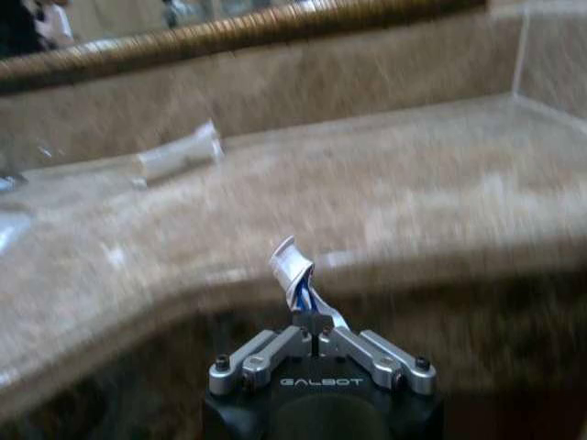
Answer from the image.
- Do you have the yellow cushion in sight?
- nope
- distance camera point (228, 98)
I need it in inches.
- 24.6 in
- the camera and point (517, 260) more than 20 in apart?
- nope
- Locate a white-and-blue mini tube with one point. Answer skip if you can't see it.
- (293, 267)
